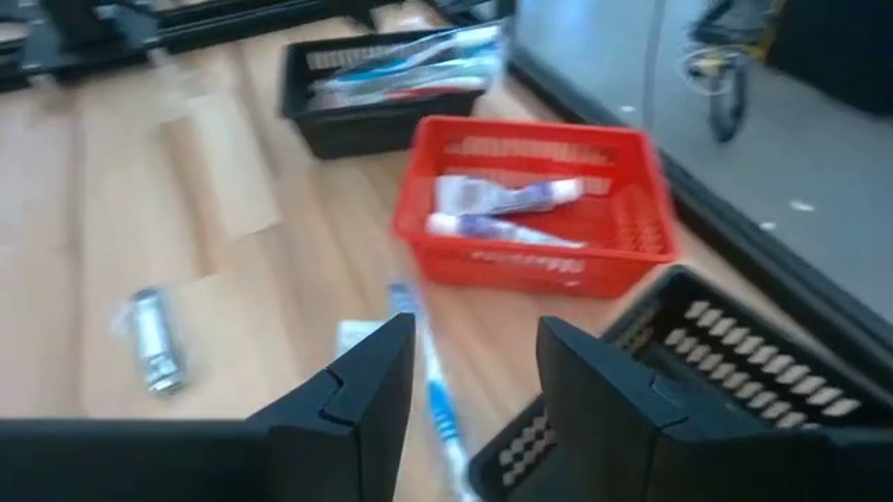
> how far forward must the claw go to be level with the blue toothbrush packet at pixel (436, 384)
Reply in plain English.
About 10.4 cm along the axis.
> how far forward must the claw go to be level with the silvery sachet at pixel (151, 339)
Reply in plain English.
About 13.1 cm along the axis.
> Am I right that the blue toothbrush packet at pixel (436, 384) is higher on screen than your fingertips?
No.
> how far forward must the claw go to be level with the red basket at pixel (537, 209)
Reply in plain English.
About 21.3 cm along the axis.
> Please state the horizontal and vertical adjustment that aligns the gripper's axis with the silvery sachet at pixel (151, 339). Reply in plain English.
The gripper should go 18.0 cm to the left and 8.3 cm down.
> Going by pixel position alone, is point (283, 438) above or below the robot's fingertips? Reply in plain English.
Point (283, 438) appears below the robot's fingertips in the camera image.
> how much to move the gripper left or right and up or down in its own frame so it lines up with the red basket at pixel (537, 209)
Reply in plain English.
The in-plane displacement from the gripper axis to the red basket at pixel (537, 209) amounts to 5.6 cm to the right and 2.8 cm down.
